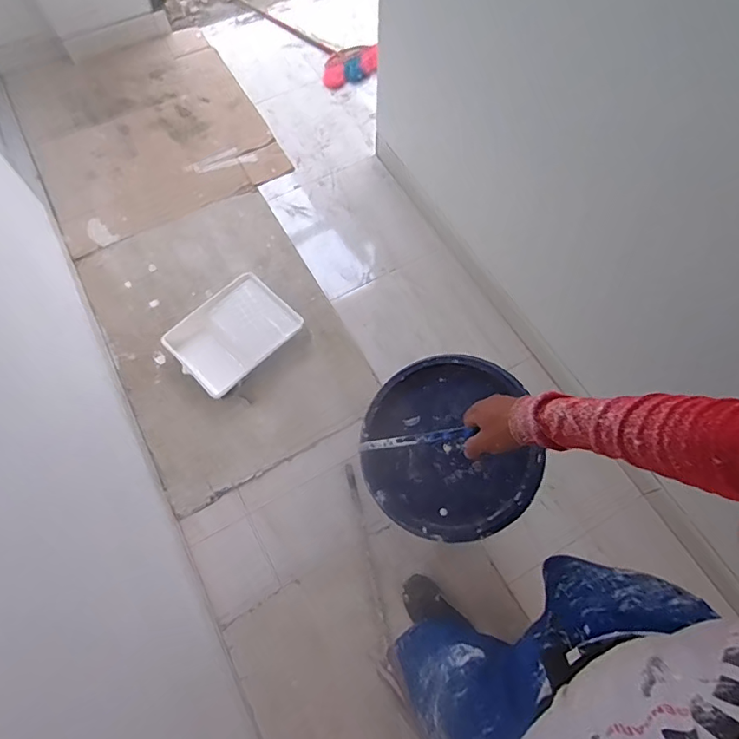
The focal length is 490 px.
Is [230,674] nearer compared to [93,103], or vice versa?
[230,674]

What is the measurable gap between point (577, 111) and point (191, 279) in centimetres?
123.6

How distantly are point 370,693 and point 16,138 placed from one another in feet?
7.443

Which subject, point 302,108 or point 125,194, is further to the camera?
point 302,108

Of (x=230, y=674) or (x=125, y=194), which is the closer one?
(x=230, y=674)

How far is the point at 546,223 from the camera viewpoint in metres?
1.312

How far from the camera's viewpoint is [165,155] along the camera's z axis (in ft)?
6.134

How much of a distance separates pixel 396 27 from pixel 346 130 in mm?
567

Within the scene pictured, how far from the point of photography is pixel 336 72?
202.9 centimetres

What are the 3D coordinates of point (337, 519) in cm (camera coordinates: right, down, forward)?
(-8.5, 40.4, 132.0)

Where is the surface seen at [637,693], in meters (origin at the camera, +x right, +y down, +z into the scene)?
(0.193, 0.234, 0.355)

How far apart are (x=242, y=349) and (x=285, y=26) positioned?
1645 mm

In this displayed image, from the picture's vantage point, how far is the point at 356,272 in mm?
1654

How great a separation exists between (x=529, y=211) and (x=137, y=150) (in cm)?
149.3

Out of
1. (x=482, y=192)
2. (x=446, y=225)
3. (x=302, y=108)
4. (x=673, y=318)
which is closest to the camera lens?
(x=673, y=318)

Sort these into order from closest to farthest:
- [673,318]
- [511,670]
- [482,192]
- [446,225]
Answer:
1. [511,670]
2. [673,318]
3. [482,192]
4. [446,225]

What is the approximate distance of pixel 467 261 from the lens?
1653mm

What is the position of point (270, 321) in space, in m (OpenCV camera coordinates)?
(-0.305, -0.148, 1.511)

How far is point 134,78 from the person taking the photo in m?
2.042

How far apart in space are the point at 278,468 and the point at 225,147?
127.3 centimetres

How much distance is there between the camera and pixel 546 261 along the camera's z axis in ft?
4.528

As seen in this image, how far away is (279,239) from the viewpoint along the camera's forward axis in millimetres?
1721

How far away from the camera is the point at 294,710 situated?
3.695ft
